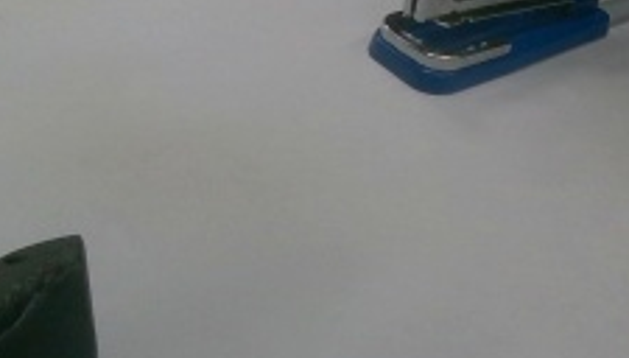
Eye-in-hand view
Q1. Tell me the distance from the camera to point (166, 68). Use mm. Answer in a sentence.
A1. The estimated depth of point (166, 68) from the camera is 295 millimeters.

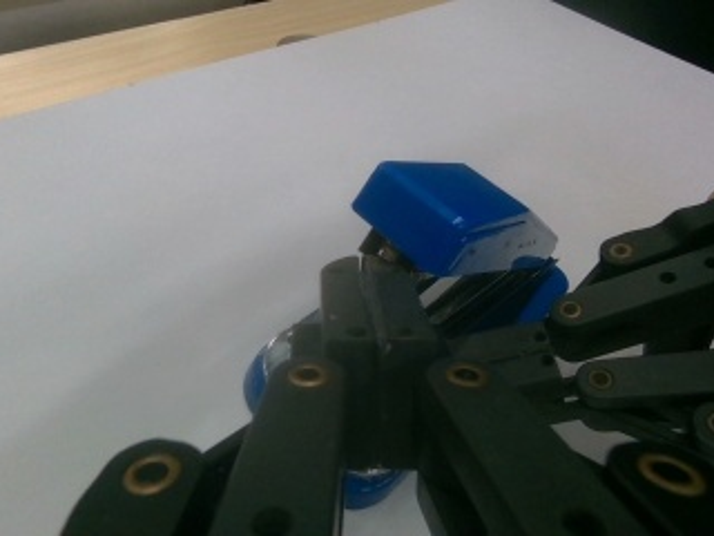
Q2. Tell me the distance from the camera to point (54, 456). Use mm. Answer in a sentence.
A2. The estimated depth of point (54, 456) from the camera is 128 millimeters.

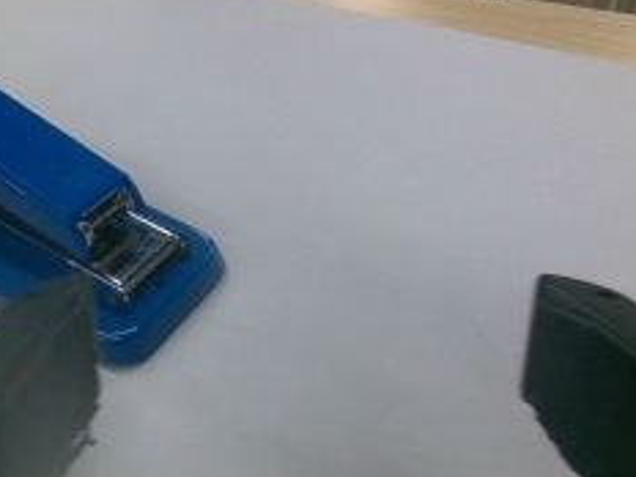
Q3. Tell me the distance from the camera to point (154, 426). Use mm. Answer in a sentence.
A3. The estimated depth of point (154, 426) from the camera is 143 millimeters.

